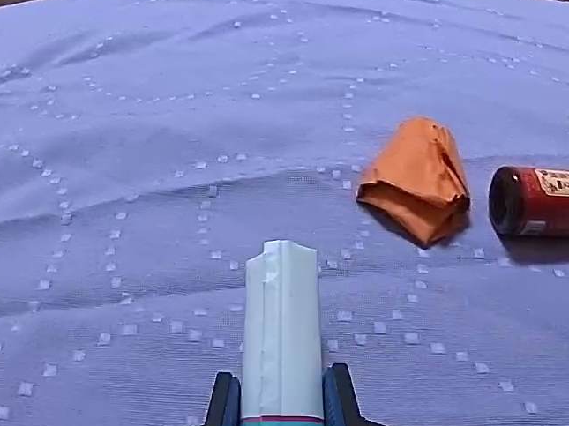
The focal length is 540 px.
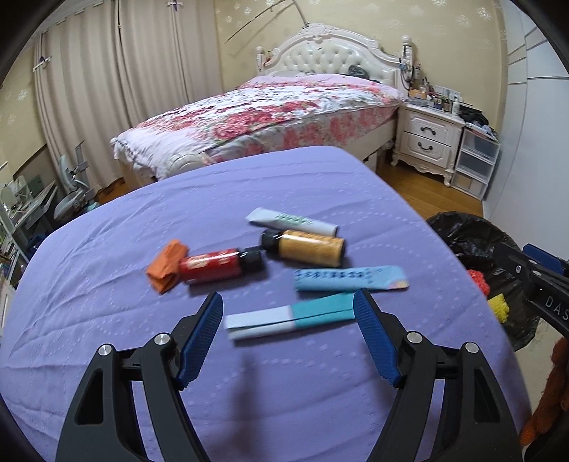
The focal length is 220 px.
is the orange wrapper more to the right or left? left
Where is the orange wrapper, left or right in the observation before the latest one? right
